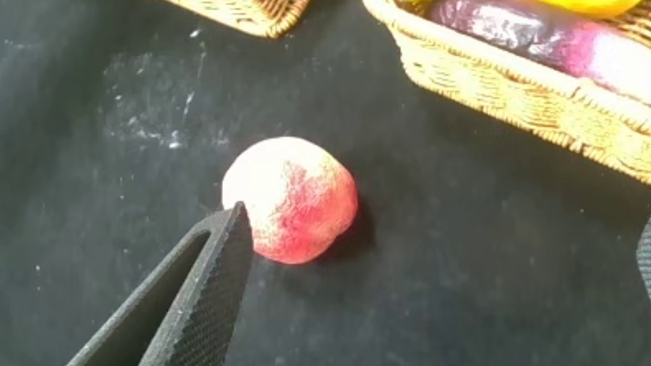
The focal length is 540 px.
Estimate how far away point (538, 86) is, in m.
0.242
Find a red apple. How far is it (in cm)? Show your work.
Position in the image: (289, 182)
Opposite edges: (243, 152), (332, 242)
Size in pixels = √((332 - 243)² + (242 - 152)²) = 127 px
Physical size ≈ 6.8 cm
Distance from the camera = focal length · physical size / size in pixels = 540 · 6.8 / 127 = 28.9 cm
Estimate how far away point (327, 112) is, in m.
0.349
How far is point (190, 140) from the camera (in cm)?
38.4
